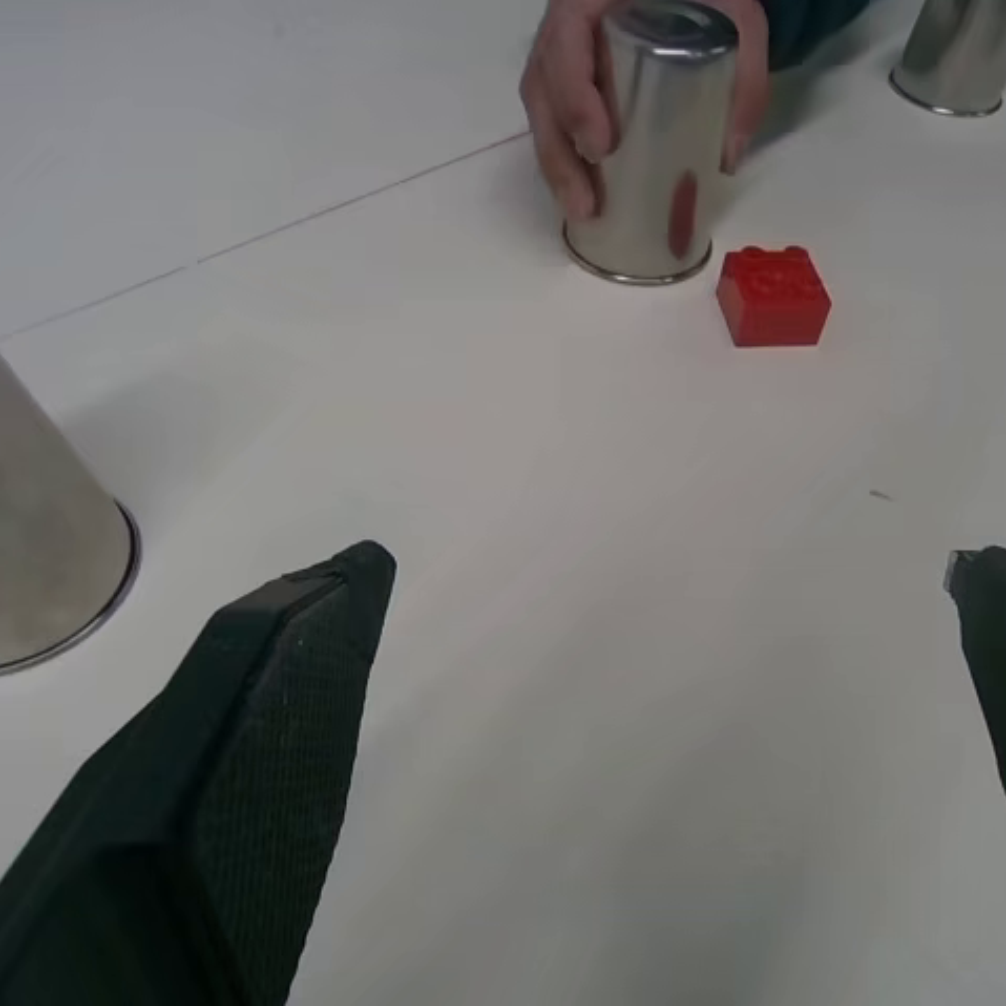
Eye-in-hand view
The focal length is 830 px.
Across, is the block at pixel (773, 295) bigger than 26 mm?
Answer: Yes
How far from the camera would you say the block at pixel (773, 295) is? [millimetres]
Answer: 291
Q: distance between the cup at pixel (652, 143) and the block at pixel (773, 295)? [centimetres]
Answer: 6.9
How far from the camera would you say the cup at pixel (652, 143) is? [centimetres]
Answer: 29.1
